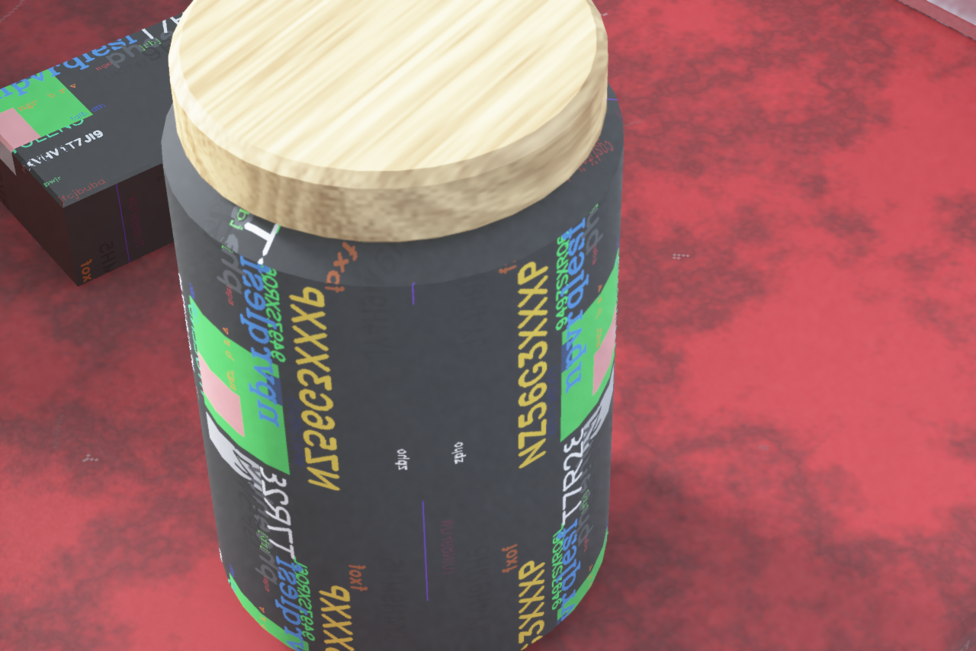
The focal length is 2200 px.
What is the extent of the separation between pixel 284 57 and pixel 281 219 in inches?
1.18

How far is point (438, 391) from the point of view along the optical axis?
0.37 metres

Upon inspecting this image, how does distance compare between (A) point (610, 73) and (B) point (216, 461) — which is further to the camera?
(A) point (610, 73)

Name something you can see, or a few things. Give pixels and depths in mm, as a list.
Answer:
- jar (400, 309): 360 mm

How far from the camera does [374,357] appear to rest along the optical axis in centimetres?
36.7

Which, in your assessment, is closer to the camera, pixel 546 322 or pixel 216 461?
pixel 546 322

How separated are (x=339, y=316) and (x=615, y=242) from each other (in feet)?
0.18

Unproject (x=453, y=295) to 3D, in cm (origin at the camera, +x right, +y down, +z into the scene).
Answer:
(-0.6, -0.5, 36.0)

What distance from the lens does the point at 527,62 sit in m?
0.37

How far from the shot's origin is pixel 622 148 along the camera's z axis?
38.1 cm

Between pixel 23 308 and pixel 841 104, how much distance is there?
212 mm

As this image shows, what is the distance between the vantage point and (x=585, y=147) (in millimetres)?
366

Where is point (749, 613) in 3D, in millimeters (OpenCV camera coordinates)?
(53, 58, 446)

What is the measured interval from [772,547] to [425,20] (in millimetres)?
147

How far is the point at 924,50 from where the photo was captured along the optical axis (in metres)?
0.58

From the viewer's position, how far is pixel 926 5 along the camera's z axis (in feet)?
1.93

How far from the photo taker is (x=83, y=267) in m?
0.52

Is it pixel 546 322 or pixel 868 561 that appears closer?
pixel 546 322
